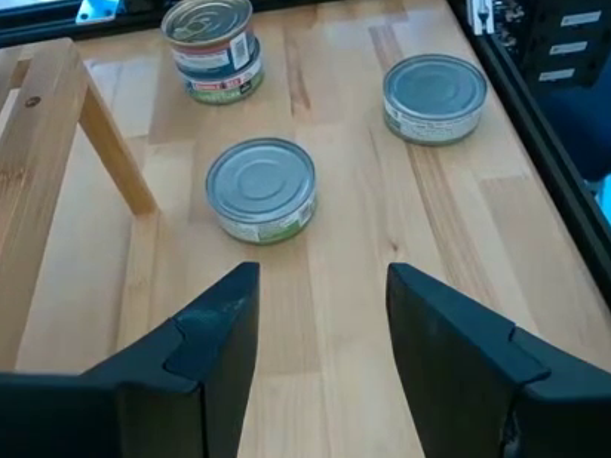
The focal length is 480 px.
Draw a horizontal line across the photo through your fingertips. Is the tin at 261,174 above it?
yes
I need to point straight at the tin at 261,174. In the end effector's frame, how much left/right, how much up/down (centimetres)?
1.8 cm left, 5.2 cm down
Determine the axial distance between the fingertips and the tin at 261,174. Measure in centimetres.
26.2 cm
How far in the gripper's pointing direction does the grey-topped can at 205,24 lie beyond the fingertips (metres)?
0.371 m
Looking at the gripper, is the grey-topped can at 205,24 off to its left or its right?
left
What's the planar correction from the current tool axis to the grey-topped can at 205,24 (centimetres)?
7.1 cm left, 5.8 cm up
